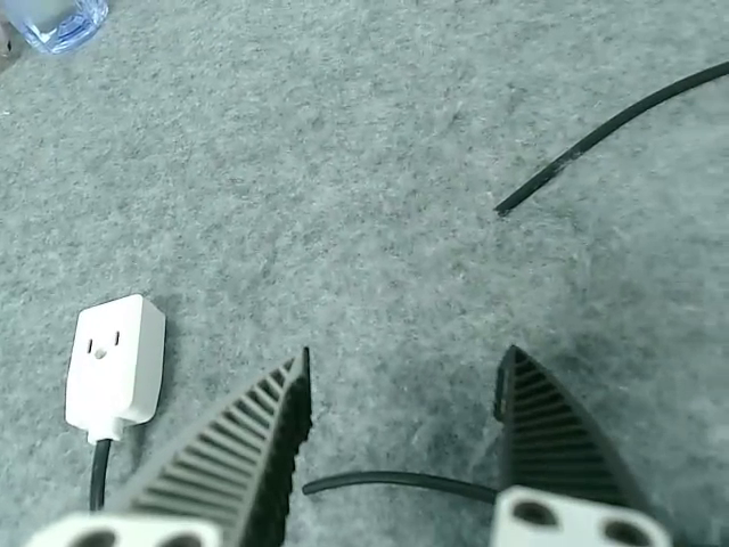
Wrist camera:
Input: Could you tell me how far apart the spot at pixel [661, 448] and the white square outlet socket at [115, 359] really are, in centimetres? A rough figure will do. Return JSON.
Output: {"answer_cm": 17}
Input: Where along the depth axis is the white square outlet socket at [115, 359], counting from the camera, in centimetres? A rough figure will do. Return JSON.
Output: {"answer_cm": 18}
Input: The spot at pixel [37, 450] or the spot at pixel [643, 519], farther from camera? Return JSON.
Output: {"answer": "spot at pixel [37, 450]"}
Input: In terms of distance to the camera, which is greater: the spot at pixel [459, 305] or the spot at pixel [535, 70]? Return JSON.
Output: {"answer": "spot at pixel [535, 70]"}
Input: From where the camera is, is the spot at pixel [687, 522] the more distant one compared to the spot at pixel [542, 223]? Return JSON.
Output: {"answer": false}
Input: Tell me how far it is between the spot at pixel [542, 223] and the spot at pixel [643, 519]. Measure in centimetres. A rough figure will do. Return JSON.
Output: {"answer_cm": 12}
